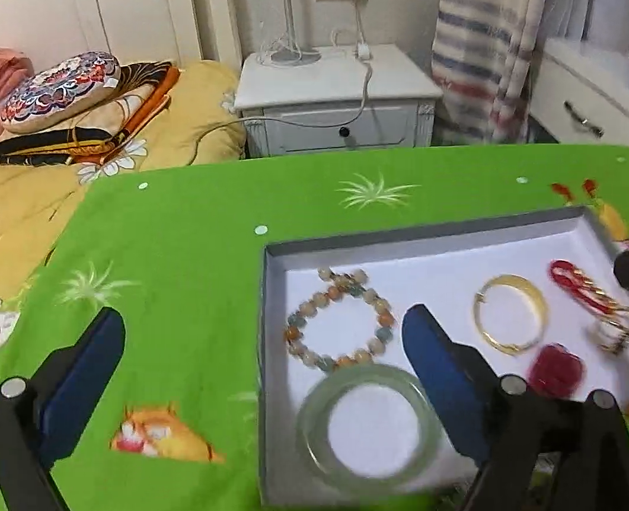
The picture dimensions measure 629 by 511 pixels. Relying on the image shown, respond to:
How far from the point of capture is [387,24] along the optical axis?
1030mm

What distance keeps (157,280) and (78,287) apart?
0.074m

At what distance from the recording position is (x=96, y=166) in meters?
0.683

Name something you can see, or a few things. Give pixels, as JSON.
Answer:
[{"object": "multicoloured stone bead bracelet", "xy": [341, 319]}]

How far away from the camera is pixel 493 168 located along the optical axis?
1.156 feet

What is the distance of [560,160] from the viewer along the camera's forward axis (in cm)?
36.3

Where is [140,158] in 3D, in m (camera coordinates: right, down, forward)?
(-0.370, -0.203, 0.698)

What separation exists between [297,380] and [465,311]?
124 millimetres

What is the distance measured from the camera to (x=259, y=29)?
39.83 inches

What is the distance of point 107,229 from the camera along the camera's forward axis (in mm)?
308

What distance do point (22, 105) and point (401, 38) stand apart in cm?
117.9

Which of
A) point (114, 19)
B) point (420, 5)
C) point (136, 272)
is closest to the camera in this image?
point (136, 272)

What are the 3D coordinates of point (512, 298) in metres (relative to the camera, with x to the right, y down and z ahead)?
(0.149, 0.036, 0.246)

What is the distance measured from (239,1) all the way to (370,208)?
1.010 m

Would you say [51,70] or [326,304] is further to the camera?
[51,70]

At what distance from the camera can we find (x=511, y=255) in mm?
272

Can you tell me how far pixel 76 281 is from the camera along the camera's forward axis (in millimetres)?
264

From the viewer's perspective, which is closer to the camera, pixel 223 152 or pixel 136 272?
pixel 136 272
